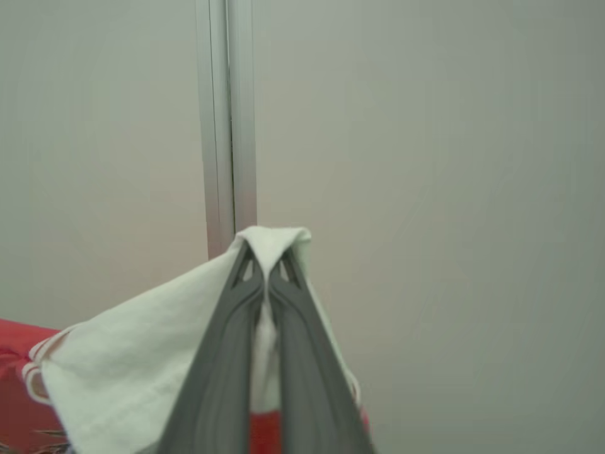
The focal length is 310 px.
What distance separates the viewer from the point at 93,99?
14.99 inches

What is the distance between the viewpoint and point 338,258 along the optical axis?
0.41 m

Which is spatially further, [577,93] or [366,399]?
[366,399]

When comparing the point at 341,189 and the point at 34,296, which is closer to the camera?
the point at 341,189

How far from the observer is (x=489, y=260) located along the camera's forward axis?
398 mm

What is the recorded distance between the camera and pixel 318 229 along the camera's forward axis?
15.80 inches

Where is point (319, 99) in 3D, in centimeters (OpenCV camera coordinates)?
(2.0, -15.3, 37.3)

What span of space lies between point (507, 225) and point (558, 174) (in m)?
0.08

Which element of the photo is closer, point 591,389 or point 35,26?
point 35,26

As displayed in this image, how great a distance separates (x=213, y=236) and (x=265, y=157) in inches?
4.98

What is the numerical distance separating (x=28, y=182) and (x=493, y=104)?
2.037 feet

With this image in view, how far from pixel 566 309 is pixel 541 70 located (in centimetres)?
28.5

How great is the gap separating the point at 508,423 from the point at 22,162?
0.78 meters

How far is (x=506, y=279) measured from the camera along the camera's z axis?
40.1cm

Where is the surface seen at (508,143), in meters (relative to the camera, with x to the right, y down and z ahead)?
(0.234, -0.095, 0.371)

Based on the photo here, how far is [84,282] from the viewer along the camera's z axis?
1.413ft

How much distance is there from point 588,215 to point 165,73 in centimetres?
54.0

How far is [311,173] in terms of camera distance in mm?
389

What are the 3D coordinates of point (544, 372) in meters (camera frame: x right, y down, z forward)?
(0.313, 0.190, 0.422)

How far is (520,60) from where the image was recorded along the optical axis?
0.35 meters

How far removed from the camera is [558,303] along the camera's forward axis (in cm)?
40.3
